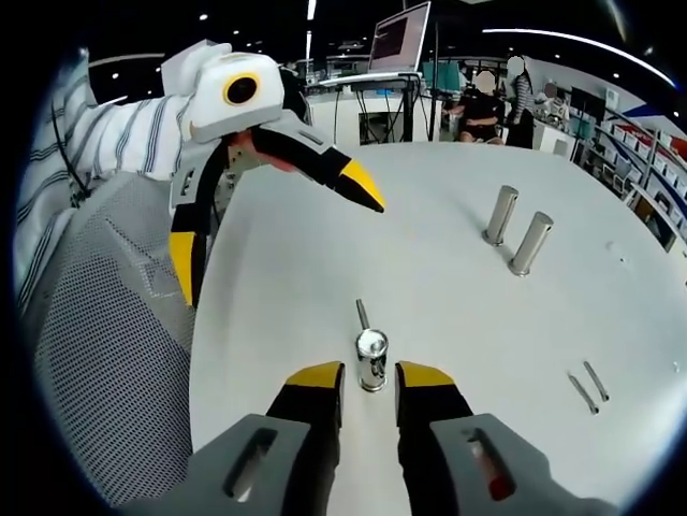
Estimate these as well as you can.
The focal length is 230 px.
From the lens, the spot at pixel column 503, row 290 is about 17.3 cm away.
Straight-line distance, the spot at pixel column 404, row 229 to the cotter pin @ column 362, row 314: 11.2 cm.
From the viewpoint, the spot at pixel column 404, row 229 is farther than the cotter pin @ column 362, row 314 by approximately 7.2 cm.
